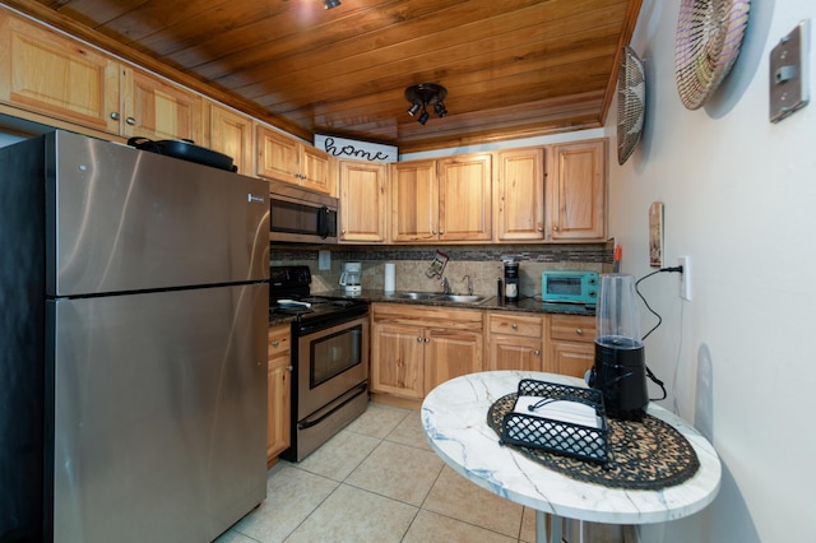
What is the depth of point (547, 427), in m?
0.73
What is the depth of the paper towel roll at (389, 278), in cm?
337.9
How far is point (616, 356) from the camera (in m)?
0.88
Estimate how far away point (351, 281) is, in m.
3.42
